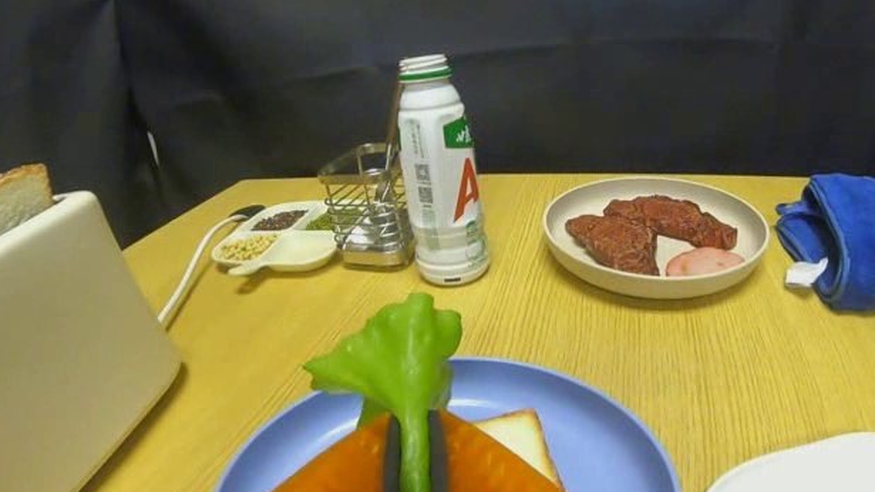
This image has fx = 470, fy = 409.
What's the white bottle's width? Looks like 5.5 centimeters.
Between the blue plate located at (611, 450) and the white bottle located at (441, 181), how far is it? Approximately 24.2 centimeters.
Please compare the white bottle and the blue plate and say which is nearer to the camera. Pretty sure it's the blue plate.
